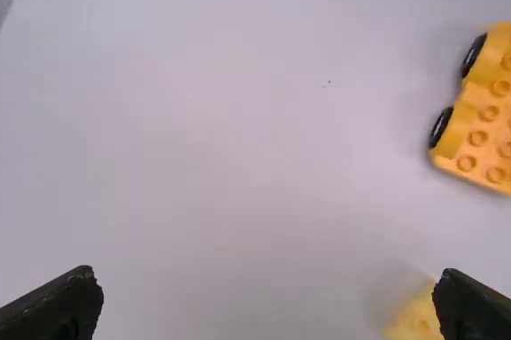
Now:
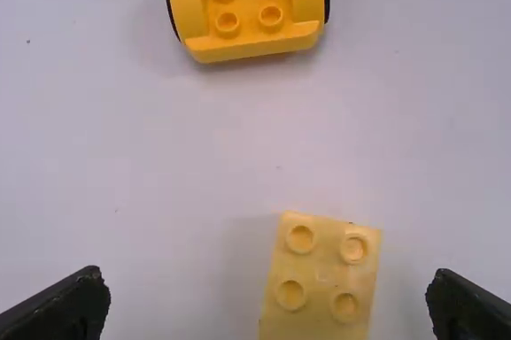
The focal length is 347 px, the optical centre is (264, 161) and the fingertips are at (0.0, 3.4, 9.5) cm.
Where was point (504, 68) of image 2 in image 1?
out of view
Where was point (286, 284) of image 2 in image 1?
[421, 321]
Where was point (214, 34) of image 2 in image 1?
[455, 161]
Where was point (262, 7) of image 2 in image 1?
[496, 165]
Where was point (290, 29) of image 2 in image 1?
[506, 186]
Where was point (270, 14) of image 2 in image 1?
[499, 172]
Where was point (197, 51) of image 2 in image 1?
[438, 165]
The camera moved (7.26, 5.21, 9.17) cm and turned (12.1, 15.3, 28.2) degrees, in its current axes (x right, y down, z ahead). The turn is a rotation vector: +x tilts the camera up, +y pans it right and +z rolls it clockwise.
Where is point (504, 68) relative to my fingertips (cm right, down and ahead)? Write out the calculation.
Same point in image 1: out of view, so can't triangulate
Estimated depth ≈ 13.7 cm
Right of the camera = (x − centre x) × depth ÷ focal length = (504 − 264) × 13.7 ÷ 347 = 9.5 cm
Down from the camera = (y − centre y) × depth ÷ focal length = (68 − 161) × 13.7 ÷ 347 = -3.7 cm
From the fingertips = (right, down, depth) − fingertips = (9.5, -3.7, 13.7) − (0.0, 3.4, 9.5) = (9.5, -7.1, 4.2) cm
Between the fingers? no
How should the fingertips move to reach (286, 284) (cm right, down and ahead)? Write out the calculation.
Same point in image 1: (421, 321)
Lens distortion: small
With the camera's turn undone = (421, 321) rotated by (-12.1, -15.3, -28.2) degrees = (403, 319)
Parallax in x = 403 − 286 = 117 px
Pixels from centre = 403 − 264 = 139 px
Depth = (focal length × move right − pixels from centre × move ahead) ÷ parallax = (347 × 7.26 − 139 × 9.17) ÷ 117 = (2519.22 − 1274.63) ÷ 117 = 1244.59 ÷ 117 = 10.6 cm
Right of the camera = (x − centre x) × depth ÷ focal length = (286 − 264) × 10.6 ÷ 347 = 0.7 cm
Down from the camera = (y − centre y) × depth ÷ focal length = (284 − 161) × 10.6 ÷ 347 = 3.8 cm
From the fingertips = (right, down, depth) − fingertips = (0.7, 3.8, 10.6) − (0.0, 3.4, 9.5) = (0.7, 0.4, 1.1) cm
Between the fingers? maybe
